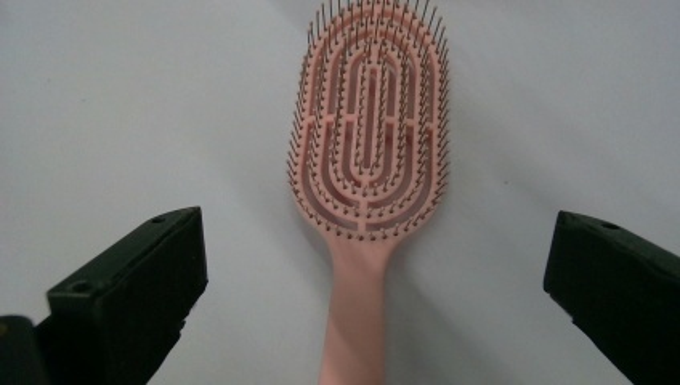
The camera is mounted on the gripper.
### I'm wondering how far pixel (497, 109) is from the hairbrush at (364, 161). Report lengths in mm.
75 mm

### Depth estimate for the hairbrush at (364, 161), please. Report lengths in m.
0.160 m

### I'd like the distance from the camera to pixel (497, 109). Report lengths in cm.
17.4 cm

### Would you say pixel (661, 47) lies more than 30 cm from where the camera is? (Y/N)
N

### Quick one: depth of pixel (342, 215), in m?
0.147 m

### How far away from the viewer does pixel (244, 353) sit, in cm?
15.3 cm

